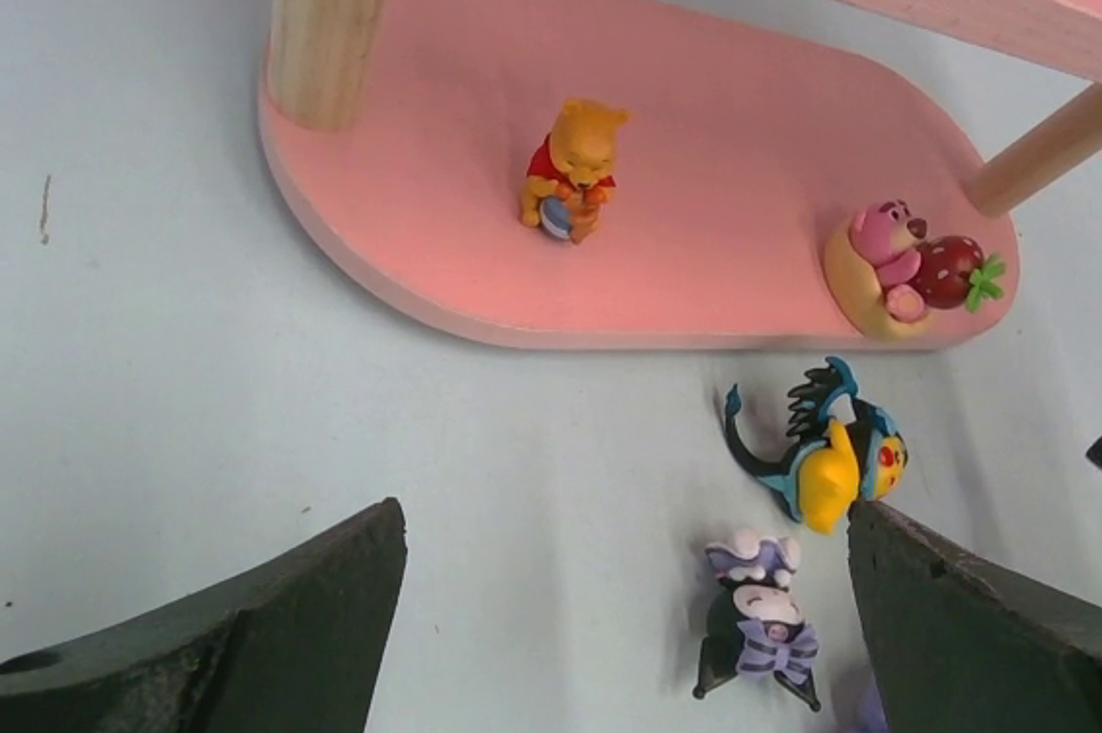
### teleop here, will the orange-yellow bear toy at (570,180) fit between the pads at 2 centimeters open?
no

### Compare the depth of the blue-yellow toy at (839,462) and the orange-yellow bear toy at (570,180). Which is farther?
The blue-yellow toy is deeper.

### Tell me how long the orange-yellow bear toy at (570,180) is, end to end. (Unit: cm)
4.9 centimeters or so.

